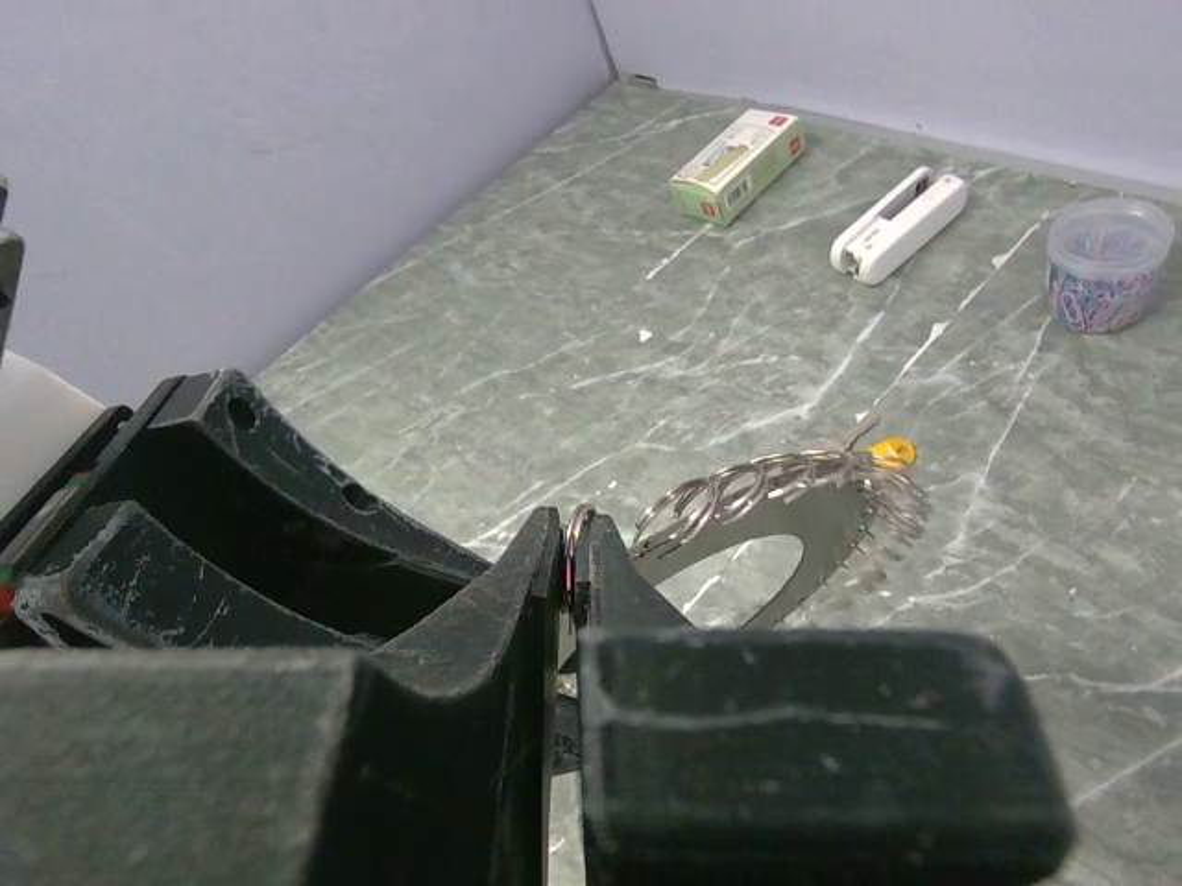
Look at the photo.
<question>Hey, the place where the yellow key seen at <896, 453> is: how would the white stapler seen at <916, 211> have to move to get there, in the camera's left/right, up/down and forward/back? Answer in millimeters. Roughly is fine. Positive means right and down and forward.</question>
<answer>(-46, +168, -76)</answer>
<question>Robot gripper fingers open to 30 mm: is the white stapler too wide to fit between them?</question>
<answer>yes</answer>
